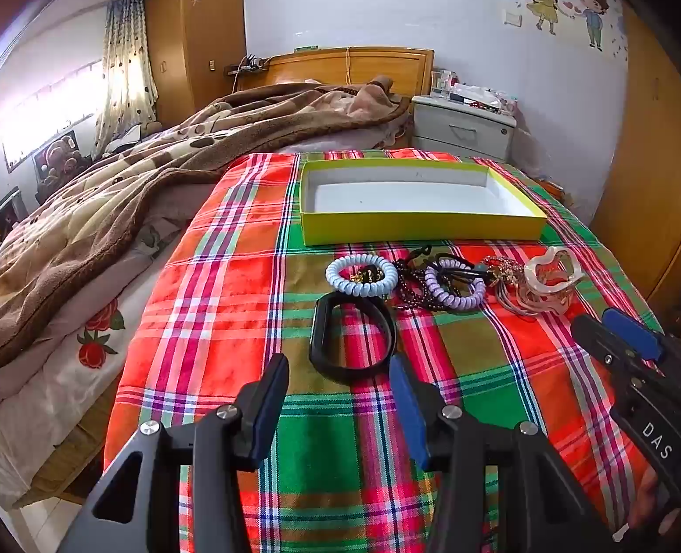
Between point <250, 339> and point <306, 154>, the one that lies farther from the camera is point <306, 154>.
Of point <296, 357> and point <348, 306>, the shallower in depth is point <296, 357>.
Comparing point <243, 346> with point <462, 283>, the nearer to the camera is point <243, 346>.
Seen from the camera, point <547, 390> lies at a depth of 12.9 centimetres.
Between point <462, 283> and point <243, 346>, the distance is 17.7 centimetres.
